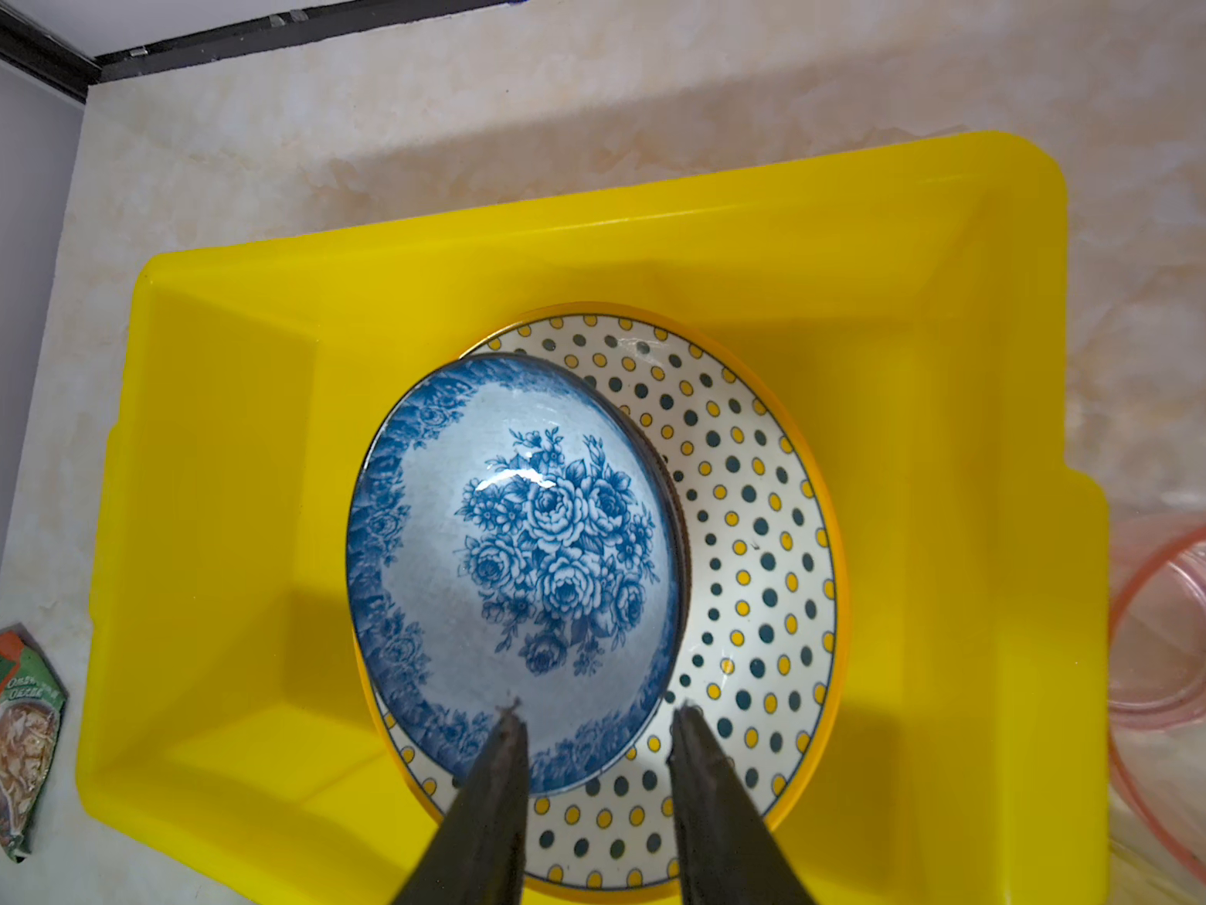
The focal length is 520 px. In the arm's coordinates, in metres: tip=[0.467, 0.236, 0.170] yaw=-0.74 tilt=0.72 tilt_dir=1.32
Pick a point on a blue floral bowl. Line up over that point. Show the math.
Blue floral bowl: pixel (510, 546)
Going straight down, the gripper lands at: (653, 675)
Offset right in the image: about -0.069 m
Offset up in the image: about 0.028 m
Image right, in the arm's axes = (cos(yaw), sin(yaw)) = (cos(-0.74), sin(-0.74)) = (0.738, -0.674)
Image up, in the arm's axes = (-sin(yaw), cos(yaw)) = (0.674, 0.738)
Move = offset right * image right + offset up * image up = -0.069 * (0.738, -0.674) + 0.028 * (0.674, 0.738) = (-0.032, 0.067) m
New position = tip + move = (0.467, 0.236) + (-0.032, 0.067) = (0.435, 0.303) m
Length of the move = sqrt((-0.032)^2 + 0.067^2) = 0.074 m
Lined up before the move (within 0.02 m)? 0.074 >= 0.02, so no
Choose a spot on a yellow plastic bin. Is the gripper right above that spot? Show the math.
Yellow plastic bin: pixel (212, 481)
Going straight down, the gripper lands at: (653, 675)
Offset right in the image: about -0.258 m
Offset up in the image: about 0.058 m
Image right, in the arm's axes = (cos(yaw), sin(yaw)) = (cos(-0.74), sin(-0.74)) = (0.738, -0.674)
Image up, in the arm's axes = (-sin(yaw), cos(yaw)) = (0.674, 0.738)
Move = offset right * image right + offset up * image up = -0.258 * (0.738, -0.674) + 0.058 * (0.674, 0.738) = (-0.151, 0.217) m
New position = tip + move = (0.467, 0.236) + (-0.151, 0.217) = (0.316, 0.453) m
Length of the move = sqrt((-0.151)^2 + 0.217^2) = 0.264 m
Lined up (within 0.02 m)? 0.264 >= 0.02, so no
